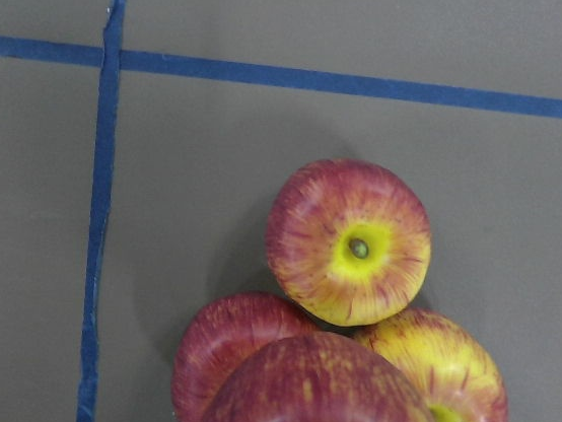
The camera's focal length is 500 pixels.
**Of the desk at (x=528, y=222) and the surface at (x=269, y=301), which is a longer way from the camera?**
The desk at (x=528, y=222).

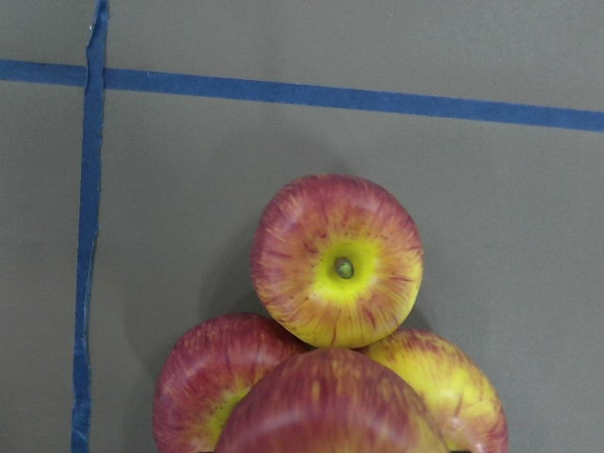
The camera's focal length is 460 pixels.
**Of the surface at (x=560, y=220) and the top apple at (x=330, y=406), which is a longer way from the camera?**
The surface at (x=560, y=220).

